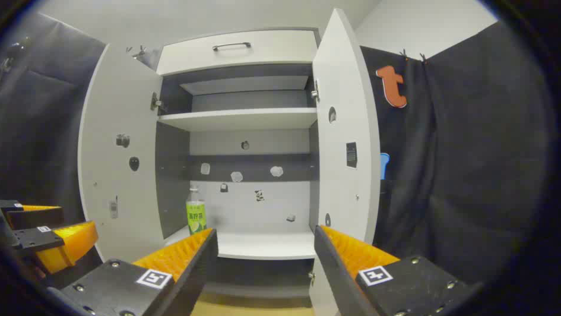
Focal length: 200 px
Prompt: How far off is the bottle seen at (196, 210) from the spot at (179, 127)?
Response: 34.3 cm

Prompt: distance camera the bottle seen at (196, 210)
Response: 55.1 cm

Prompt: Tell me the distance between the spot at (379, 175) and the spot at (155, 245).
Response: 59.9 cm

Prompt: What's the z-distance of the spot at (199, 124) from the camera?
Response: 58.9 cm

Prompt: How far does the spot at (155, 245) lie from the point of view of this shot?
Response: 42.2 cm

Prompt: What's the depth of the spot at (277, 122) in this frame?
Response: 59.7 cm

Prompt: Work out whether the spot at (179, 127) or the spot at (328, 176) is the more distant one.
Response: the spot at (179, 127)

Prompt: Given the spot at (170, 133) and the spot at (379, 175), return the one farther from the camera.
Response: the spot at (170, 133)

